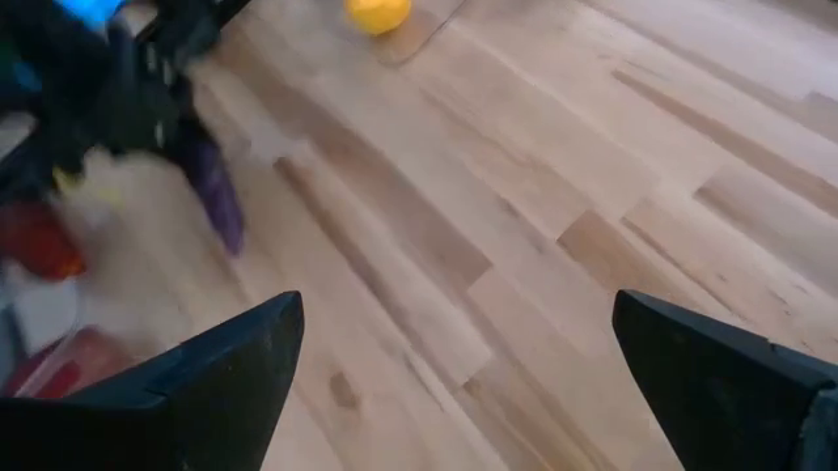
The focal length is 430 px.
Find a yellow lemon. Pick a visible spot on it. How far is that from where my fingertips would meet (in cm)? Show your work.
Where the fingertips would meet: at (468, 308), depth ≈ 10.9 cm
Yellow lemon: at (382, 21), depth ≈ 39.4 cm
Ahead = object depth - fingertip depth = 39.4 - 10.9 = 28.5 cm
Right of the fingertips ≈ -5.2 cm
Down from the fingertips ≈ -21.8 cm
Total distance = sqrt(ahead^2 + right^2 + down^2) = sqrt(28.5^2 + (-5.2)^2 + (-21.8)^2) = 36.3 cm
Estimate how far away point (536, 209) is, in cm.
33.2
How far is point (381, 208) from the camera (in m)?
0.37
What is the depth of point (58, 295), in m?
0.45
